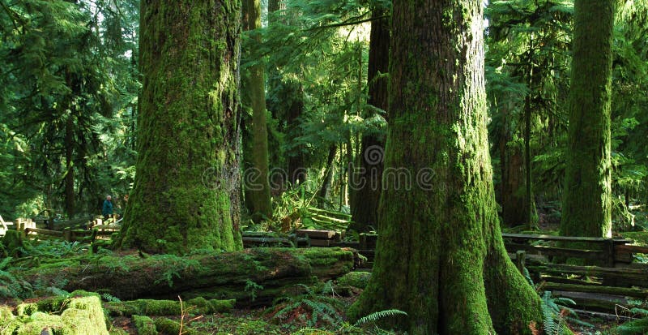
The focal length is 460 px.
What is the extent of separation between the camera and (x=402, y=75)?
16.9 feet

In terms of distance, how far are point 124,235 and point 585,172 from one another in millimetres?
9442

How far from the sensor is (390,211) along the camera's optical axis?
5133 millimetres

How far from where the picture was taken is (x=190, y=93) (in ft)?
21.7

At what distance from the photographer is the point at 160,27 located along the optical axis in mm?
6789

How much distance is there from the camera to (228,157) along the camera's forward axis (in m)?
6.98

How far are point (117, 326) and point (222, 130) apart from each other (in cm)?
342

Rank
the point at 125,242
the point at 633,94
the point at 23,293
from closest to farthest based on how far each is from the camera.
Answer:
the point at 23,293 → the point at 125,242 → the point at 633,94

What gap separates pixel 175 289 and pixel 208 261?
1.59ft

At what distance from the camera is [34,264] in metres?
5.89

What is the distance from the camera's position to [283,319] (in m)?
5.01

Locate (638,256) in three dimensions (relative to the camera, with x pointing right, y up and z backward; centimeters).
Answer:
(756, -214, -1100)

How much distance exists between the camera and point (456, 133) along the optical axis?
16.2 ft

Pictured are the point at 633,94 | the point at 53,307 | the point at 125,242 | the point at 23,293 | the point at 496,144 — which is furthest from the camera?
the point at 496,144

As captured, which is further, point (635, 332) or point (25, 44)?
point (25, 44)

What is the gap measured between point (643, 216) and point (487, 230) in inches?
845

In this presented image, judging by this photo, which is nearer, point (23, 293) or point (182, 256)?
point (23, 293)

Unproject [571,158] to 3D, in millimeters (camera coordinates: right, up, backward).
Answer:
(5669, 204, -10484)

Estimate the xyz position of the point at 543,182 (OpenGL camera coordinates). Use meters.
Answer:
(7.28, -0.51, -15.14)

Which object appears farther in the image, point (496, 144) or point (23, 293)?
point (496, 144)

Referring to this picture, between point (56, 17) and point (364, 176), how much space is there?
355 inches

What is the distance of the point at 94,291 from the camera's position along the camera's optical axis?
4.94 m

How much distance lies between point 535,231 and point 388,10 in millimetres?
9398
